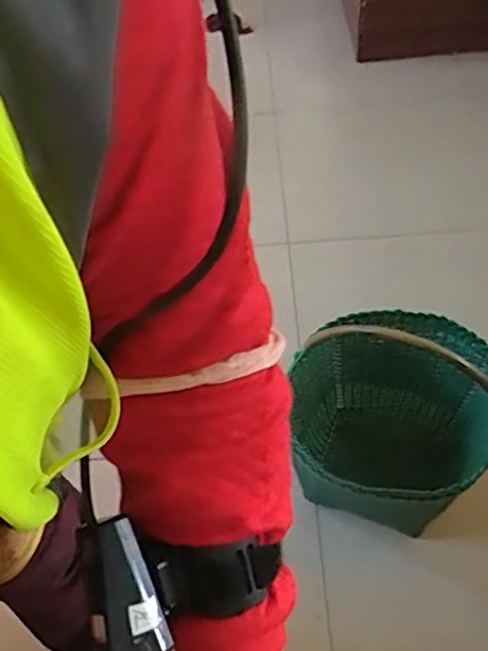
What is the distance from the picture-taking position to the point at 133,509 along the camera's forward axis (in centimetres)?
29.9

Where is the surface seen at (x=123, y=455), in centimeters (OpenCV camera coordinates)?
(-5.6, 6.1, 29.0)

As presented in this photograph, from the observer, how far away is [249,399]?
28.9 centimetres

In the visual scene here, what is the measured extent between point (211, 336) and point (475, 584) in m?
0.984

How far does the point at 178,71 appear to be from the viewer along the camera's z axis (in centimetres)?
19.8

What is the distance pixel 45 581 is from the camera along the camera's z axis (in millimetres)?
622

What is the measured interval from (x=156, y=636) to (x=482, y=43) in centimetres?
261.9

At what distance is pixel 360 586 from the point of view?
3.630 ft

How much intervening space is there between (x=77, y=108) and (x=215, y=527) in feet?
0.678

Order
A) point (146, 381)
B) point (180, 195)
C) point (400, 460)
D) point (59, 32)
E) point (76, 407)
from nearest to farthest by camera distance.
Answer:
point (59, 32) → point (180, 195) → point (146, 381) → point (76, 407) → point (400, 460)

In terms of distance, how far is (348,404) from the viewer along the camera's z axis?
1.269 metres

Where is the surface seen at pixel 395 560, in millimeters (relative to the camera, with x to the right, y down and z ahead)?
(266, 413, 1107)

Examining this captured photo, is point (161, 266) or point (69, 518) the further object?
point (69, 518)

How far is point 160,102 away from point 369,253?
1408 mm

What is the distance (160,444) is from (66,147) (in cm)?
16.1

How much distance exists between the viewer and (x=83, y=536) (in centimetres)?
30.2

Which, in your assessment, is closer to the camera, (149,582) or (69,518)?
(149,582)

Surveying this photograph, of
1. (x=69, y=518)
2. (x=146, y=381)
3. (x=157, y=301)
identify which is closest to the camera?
(x=157, y=301)

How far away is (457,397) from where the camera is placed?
3.624ft

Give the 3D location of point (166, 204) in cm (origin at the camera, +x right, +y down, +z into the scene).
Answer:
(-2.7, -4.1, 21.7)

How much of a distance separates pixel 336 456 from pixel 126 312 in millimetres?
1096

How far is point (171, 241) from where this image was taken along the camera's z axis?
22.7 centimetres
